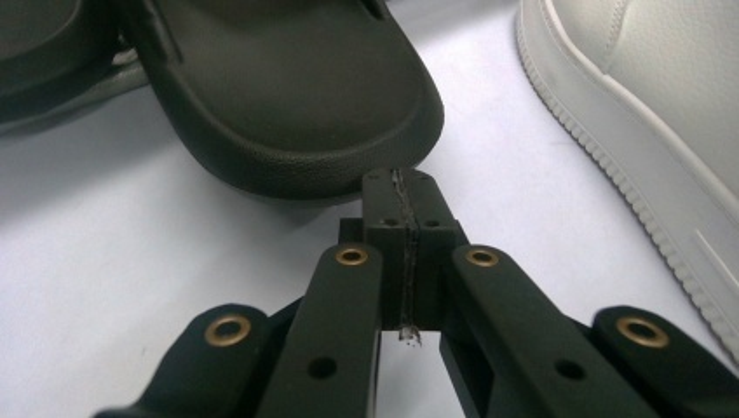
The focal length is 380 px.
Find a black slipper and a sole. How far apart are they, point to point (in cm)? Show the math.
Black slipper: pixel (291, 80), depth ≈ 12.9 cm
Sole: pixel (684, 204), depth ≈ 14.2 cm
Difference in the image plane ≈ 15.1 cm
Depth difference = 14.2 - 12.9 = 1.3 cm
Straight-line distance = √(difference in the image plane² + depth difference²) = √(15.1² + 1.3²) = 15.2 cm
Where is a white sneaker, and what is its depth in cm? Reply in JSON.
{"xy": [631, 61], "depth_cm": 15.2}
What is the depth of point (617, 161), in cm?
16.5
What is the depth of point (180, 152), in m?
0.15
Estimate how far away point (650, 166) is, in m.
0.15
